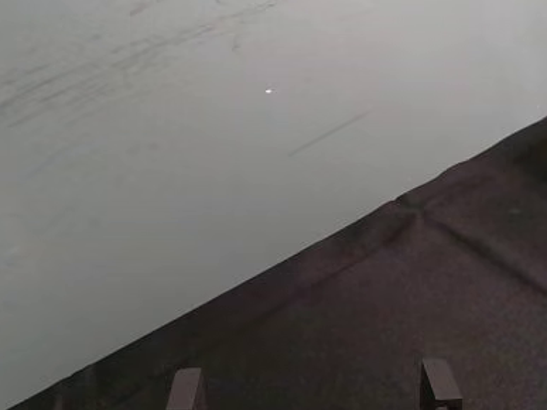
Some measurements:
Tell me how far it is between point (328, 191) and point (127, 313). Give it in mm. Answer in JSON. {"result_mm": 311}
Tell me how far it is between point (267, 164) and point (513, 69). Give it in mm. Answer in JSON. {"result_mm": 395}
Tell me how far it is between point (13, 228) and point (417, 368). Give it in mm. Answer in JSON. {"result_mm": 524}
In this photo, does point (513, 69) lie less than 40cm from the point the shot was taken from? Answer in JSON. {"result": false}
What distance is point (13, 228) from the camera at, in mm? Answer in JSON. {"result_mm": 657}
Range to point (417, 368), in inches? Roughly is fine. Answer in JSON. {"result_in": 12}
